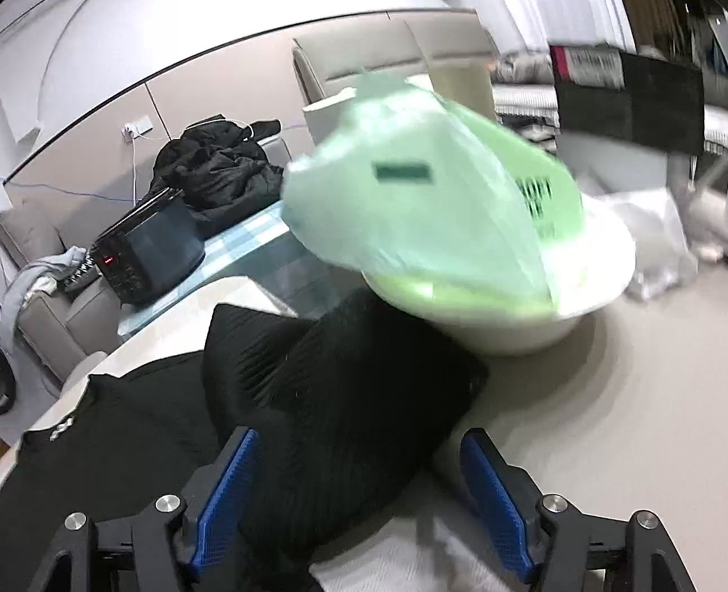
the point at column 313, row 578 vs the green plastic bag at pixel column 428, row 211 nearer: green plastic bag at pixel column 428, row 211
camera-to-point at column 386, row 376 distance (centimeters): 15.4
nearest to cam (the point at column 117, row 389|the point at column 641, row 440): point at column 641, row 440
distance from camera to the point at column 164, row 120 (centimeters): 159.6
